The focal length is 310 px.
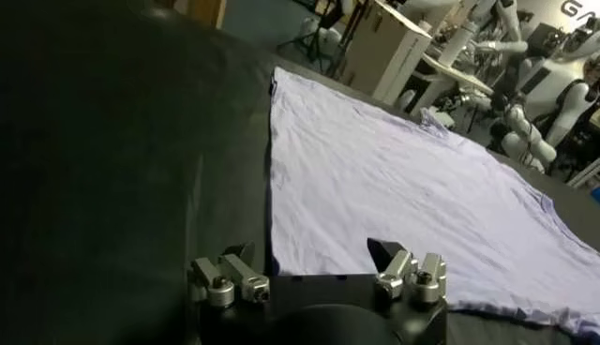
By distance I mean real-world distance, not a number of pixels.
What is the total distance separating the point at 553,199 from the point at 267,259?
716 mm

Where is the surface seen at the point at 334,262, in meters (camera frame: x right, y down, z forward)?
(0.030, 0.079, 0.276)

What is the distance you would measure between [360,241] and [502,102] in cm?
177.7

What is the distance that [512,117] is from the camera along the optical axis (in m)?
1.637

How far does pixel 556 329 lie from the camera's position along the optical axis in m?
0.344

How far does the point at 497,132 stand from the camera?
6.984ft

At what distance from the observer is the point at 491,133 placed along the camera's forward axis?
2.188 m

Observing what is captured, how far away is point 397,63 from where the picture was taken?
1.303 meters

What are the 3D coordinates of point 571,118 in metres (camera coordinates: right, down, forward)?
(1.556, -0.317, 1.756)

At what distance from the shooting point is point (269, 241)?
0.264 m

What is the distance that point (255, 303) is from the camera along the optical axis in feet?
0.501

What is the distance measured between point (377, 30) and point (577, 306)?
1494 millimetres

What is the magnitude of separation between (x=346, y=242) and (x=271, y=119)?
194 millimetres

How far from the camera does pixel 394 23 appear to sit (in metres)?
1.386

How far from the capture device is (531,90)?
188.7 centimetres

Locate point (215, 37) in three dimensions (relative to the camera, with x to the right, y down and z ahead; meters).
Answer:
(-0.151, -0.239, 0.536)

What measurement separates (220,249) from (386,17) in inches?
62.31

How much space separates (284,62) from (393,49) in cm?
90.6
